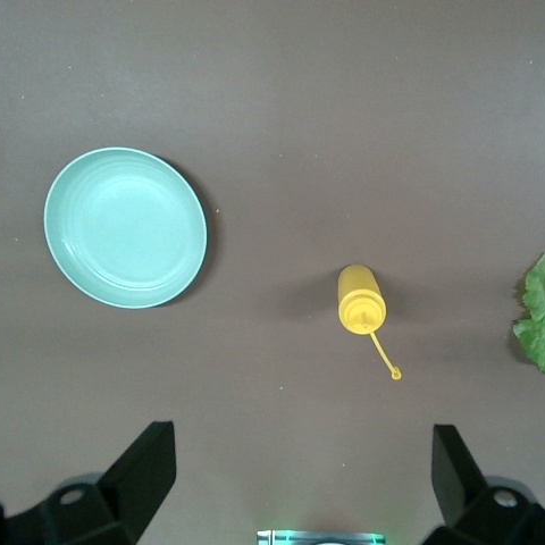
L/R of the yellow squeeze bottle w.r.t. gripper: Right
